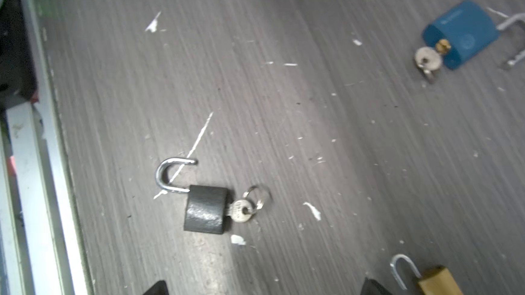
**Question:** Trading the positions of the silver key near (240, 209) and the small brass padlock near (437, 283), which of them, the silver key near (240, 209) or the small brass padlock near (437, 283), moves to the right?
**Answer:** the silver key

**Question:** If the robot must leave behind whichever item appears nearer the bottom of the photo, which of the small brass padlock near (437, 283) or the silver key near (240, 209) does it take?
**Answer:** the silver key

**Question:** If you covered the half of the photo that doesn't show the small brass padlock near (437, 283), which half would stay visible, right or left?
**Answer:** right

